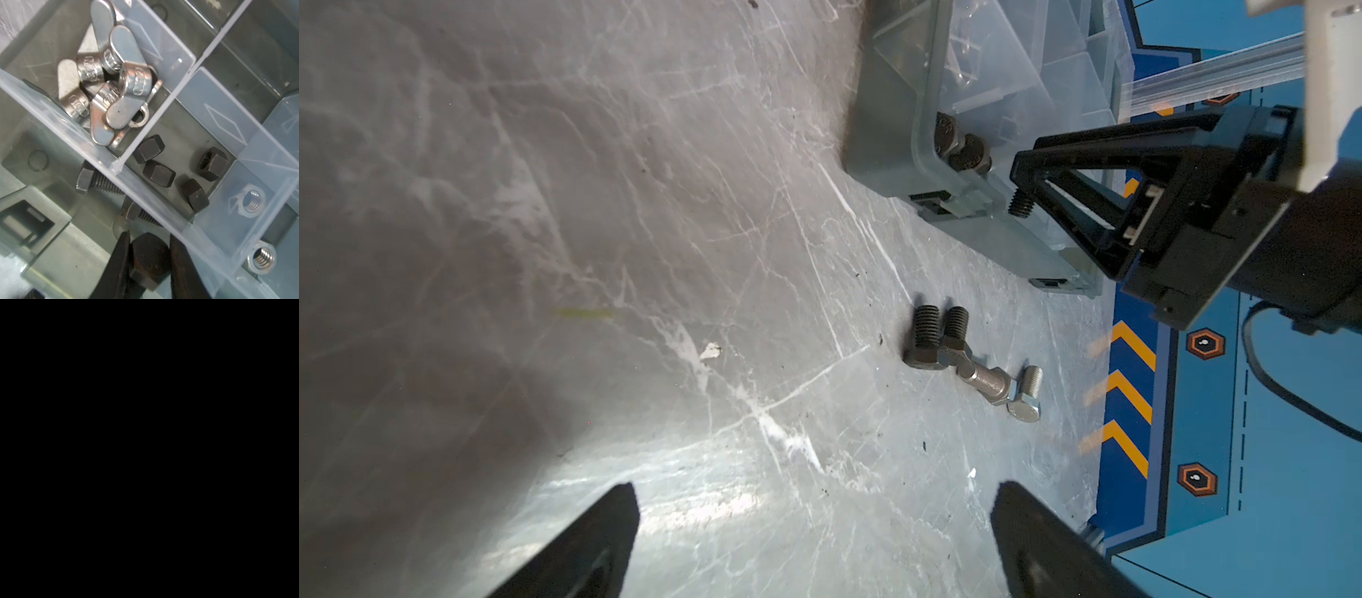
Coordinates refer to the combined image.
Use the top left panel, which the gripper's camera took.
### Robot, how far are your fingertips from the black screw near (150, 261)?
approximately 1.4 cm

